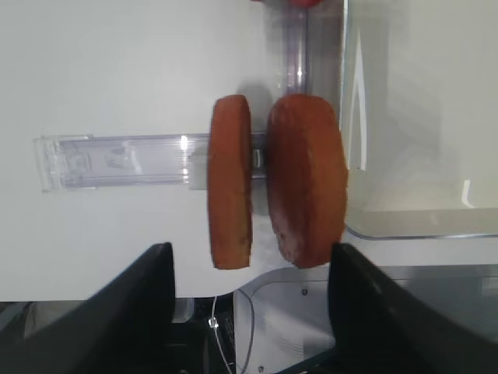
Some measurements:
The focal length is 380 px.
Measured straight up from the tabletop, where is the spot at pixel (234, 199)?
0.100 metres
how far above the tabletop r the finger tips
0.148 metres
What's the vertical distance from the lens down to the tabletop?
0.257 metres
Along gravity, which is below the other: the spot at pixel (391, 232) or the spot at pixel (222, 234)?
the spot at pixel (391, 232)
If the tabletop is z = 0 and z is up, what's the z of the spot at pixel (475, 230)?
0.023 metres
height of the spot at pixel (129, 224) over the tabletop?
0.000 metres
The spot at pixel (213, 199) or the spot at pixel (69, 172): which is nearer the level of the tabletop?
the spot at pixel (69, 172)
